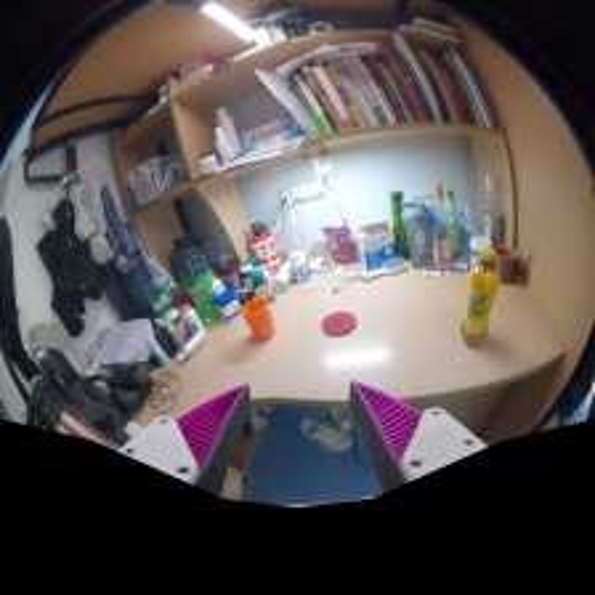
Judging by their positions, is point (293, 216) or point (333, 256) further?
point (293, 216)

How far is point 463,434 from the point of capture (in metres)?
0.063

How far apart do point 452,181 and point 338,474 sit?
1.441 meters

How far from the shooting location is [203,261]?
0.891m

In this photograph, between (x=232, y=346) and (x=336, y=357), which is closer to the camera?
(x=336, y=357)

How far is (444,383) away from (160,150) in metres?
1.357

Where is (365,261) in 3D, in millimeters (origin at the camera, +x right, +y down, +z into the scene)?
(231, -121, 783)

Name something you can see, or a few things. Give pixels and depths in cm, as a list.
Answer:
- desk (399,346): 46.9 cm

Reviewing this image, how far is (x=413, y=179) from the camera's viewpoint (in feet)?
2.586

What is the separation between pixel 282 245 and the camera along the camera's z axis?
1110 millimetres

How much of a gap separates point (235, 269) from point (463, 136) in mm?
1127

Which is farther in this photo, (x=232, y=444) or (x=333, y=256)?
(x=333, y=256)

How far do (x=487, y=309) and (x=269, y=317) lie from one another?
0.517 m

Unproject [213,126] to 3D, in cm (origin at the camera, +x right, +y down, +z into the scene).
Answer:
(-33.9, -67.8, 68.8)

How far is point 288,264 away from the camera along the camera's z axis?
880mm

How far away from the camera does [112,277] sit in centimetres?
66.7

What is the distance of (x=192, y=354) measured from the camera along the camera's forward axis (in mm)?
645

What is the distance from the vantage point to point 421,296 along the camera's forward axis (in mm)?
595
